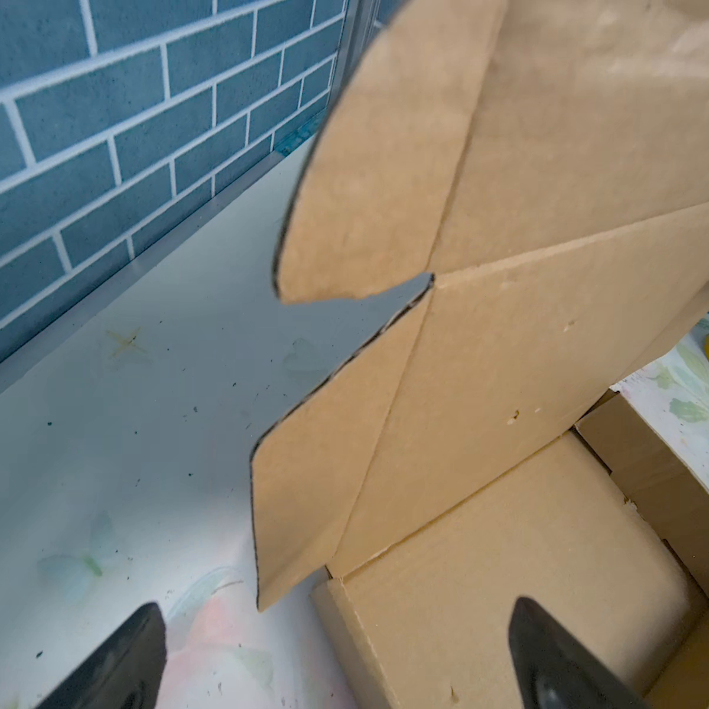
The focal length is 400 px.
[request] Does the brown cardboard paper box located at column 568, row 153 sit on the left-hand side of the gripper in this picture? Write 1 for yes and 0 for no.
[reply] 0
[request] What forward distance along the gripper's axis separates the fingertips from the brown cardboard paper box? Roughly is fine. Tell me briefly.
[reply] 3 cm from the fingertips.
